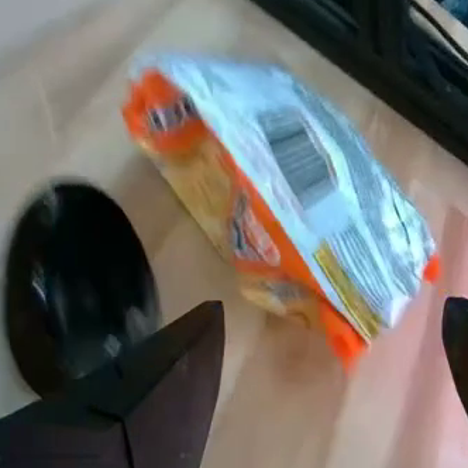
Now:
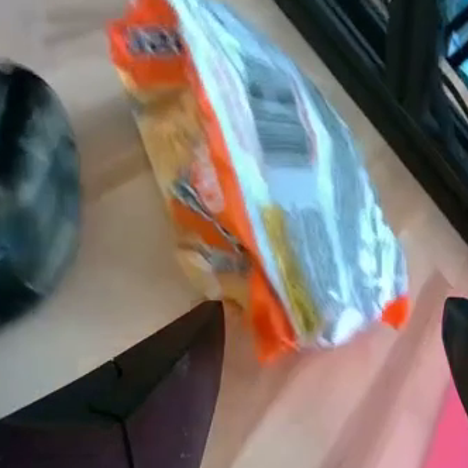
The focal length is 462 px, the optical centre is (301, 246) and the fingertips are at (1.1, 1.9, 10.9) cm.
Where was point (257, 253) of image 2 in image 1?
[320, 290]
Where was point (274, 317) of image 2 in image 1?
[347, 336]
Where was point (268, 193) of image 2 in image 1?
[313, 234]
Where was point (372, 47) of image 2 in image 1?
[339, 4]
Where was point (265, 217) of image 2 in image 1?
[317, 257]
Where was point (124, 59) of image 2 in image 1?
[145, 136]
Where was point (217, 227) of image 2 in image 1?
[279, 273]
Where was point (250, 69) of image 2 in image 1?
[263, 124]
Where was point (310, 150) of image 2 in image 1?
[330, 171]
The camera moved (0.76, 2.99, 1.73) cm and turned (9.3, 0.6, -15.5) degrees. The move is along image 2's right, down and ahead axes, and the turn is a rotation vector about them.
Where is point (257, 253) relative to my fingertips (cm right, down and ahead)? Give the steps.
In image 1: (320, 290)
Lens distortion: small
Without the rotation = (320, 290) rotated by (-9.3, -0.6, 15.5) degrees = (293, 370)
Parallax in y = 370 − 253 = 117 px
Pixels from centre = 370 − 246 = 124 px
Depth = (focal length × move down − pixels from centre × move ahead) ÷ parallax = (462 × 2.99 − 124 × 1.73) ÷ 117 = (1381.38 − 214.52) ÷ 117 = 1166.86 ÷ 117 = 10.0 cm
Right of the camera = (x − centre x) × depth ÷ focal length = (257 − 301) × 10.0 ÷ 462 = -1.0 cm
Down from the camera = (y − centre y) × depth ÷ focal length = (253 − 246) × 10.0 ÷ 462 = 0.2 cm
Offset = (right, down, depth) − fingertips = (-1.0, 0.2, 10.0) − (1.1, 1.9, 10.9) = (-2.1, -1.7, -0.9) cm
If I closed now, would that point be between the fingertips? no
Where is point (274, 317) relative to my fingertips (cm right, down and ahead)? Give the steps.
In image 1: (347, 336)
Lens distortion: small
Without the rotation = (347, 336) rotated by (-9.3, -0.6, 15.5) degrees = (307, 425)
Parallax in y = 425 − 317 = 108 px
Pixels from centre = 425 − 246 = 179 px
Depth = (focal length × move down − pixels from centre × move ahead) ÷ parallax = (462 × 2.99 − 179 × 1.73) ÷ 108 = (1381.38 − 309.67) ÷ 108 = 1071.71 ÷ 108 = 9.9 cm
Right of the camera = (x − centre x) × depth ÷ focal length = (274 − 301) × 9.9 ÷ 462 = -0.6 cm
Down from the camera = (y − centre y) × depth ÷ focal length = (317 − 246) × 9.9 ÷ 462 = 1.5 cm
Offset = (right, down, depth) − fingertips = (-0.6, 1.5, 9.9) − (1.1, 1.9, 10.9) = (-1.7, -0.4, -1.0) cm
If I closed now, would that point be between the fingertips? yes
